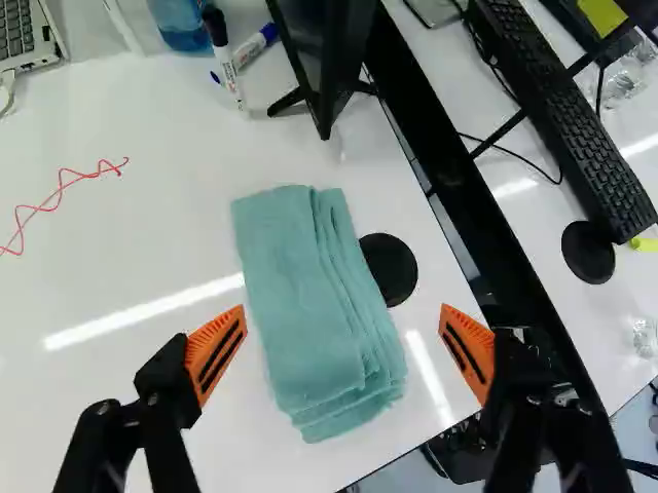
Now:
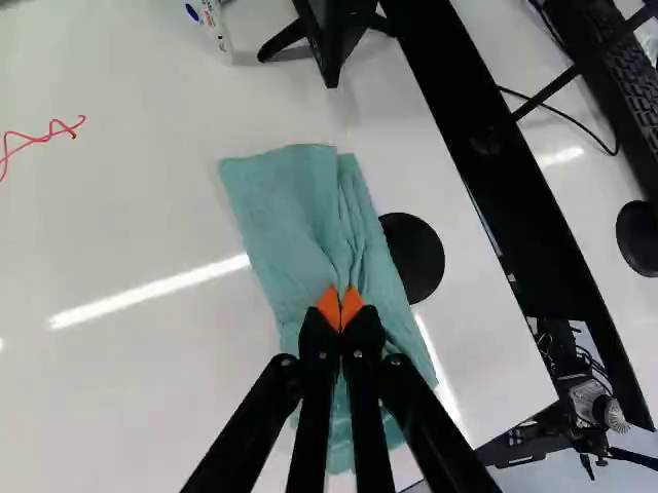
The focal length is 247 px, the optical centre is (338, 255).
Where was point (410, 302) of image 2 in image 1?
[388, 306]
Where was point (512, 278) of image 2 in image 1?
[477, 287]
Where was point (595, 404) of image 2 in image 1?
hidden
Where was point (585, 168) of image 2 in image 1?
[533, 196]
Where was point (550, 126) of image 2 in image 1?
[503, 163]
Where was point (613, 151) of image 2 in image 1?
[557, 181]
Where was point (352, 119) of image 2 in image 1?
[341, 160]
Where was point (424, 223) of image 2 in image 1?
[400, 241]
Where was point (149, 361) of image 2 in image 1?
hidden
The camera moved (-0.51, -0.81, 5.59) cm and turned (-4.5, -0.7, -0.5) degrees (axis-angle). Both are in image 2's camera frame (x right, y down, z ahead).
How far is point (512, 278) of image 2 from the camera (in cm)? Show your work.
Same point in image 1: (477, 287)
Lens distortion: small
Corrected for the turn = (477, 287) rotated by (4.5, 0.7, 0.5) degrees = (480, 269)
Shift in x = 480 - 512 = -32 px
Pixels from centre = 480 - 338 = 142 px
Depth = (focal length * move right - pixels from centre * move ahead) / shift = (247 * (-0.51) - 142 * 5.59) / (-32) = (-125.97 - 793.78) / (-32) = -919.75 / (-32) = 28.7 cm
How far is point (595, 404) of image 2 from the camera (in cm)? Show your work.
Same point in image 1: hidden, so can't triangulate
Depth by eye: about 61.1 cm
